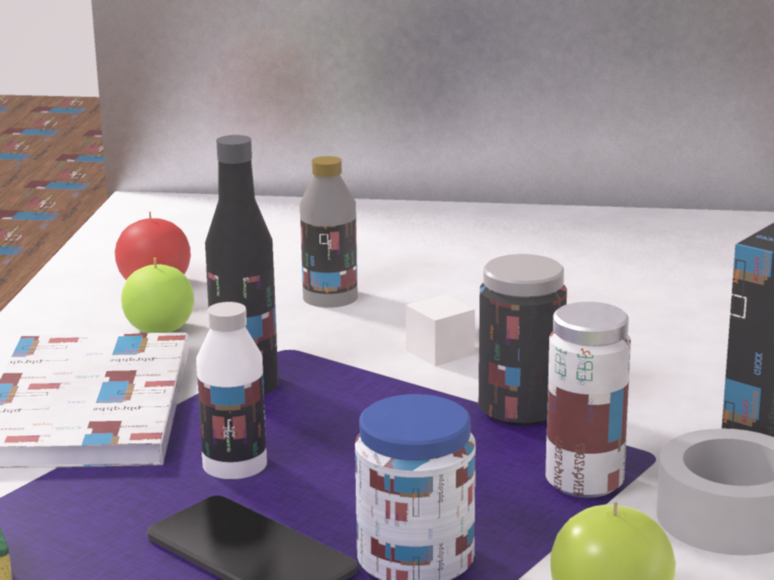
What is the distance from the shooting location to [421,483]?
107.0 cm

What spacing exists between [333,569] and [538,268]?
1.115 ft

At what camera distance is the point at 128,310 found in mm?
1512

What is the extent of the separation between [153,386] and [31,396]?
10.6cm

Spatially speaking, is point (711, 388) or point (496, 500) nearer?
point (496, 500)

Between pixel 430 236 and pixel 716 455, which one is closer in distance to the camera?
pixel 716 455

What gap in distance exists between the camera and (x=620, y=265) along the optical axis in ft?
5.582

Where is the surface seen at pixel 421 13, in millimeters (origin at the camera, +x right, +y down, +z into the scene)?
(40, -324, 1832)

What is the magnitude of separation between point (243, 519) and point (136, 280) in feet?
1.309

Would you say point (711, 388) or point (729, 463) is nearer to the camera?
point (729, 463)

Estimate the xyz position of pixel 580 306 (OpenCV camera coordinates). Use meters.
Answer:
(0.149, 0.013, 1.209)

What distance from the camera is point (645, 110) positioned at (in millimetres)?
1839

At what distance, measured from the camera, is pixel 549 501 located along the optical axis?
4.004 feet

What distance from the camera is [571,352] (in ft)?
3.866

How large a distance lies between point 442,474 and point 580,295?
58.5cm

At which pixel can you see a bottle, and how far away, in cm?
[328,237], 157.0 cm

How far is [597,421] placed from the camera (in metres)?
1.194

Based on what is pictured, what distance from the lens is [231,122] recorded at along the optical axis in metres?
1.913
